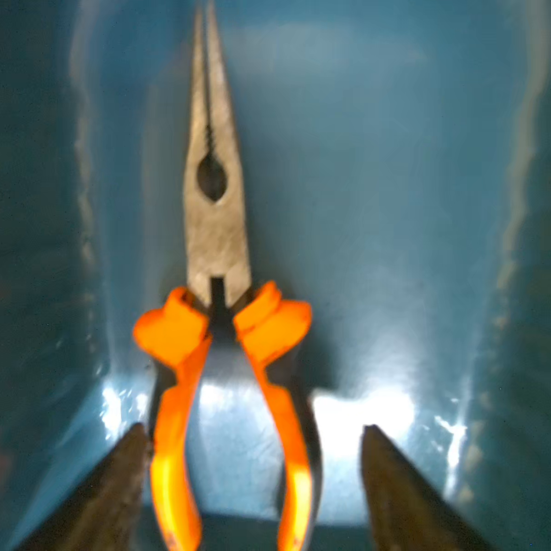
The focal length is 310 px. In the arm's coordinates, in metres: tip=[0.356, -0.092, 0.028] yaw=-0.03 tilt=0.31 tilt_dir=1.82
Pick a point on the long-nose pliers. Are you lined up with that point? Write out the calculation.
Long-nose pliers: at (216, 228)
Going straight down, the gripper lands at: (254, 398)
Gap right in the picture ≈ -0.013 m
Gap up in the picture ≈ 0.061 m
Picture right, in the arm's axes = (cos(yaw), sin(yaw)) = (cos(-0.03), sin(-0.03)) = (1.000, -0.030)
Picture up, in the arm's axes = (-sin(yaw), cos(yaw)) = (0.030, 1.000)
Move = gap right · picture right + gap up · picture up = -0.013 · (1.000, -0.030) + 0.061 · (0.030, 1.000) = (-0.011, 0.061) m
New position = tip + move = (0.356, -0.092) + (-0.011, 0.061) = (0.345, -0.031) m
Distance to move = √((-0.011)² + 0.061²) = 0.062 m
Lined up (within 0.02 m)? 0.062 ≥ 0.02, so no
